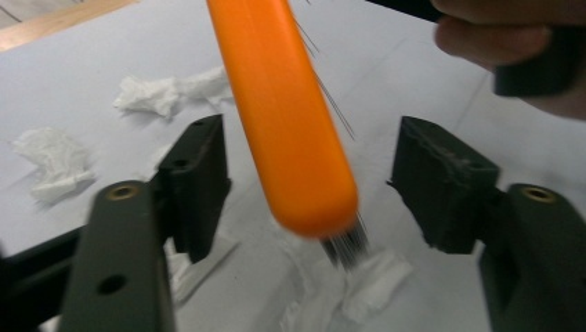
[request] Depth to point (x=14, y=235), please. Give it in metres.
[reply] 0.177 metres
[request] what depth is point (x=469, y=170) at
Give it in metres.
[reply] 0.077 metres
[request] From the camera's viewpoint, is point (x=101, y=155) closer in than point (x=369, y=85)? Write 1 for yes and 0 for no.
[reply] 1
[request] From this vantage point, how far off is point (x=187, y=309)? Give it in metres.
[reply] 0.156 metres
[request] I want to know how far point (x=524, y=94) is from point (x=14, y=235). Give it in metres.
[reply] 0.273 metres
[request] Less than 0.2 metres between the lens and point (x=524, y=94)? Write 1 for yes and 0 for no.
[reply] 1
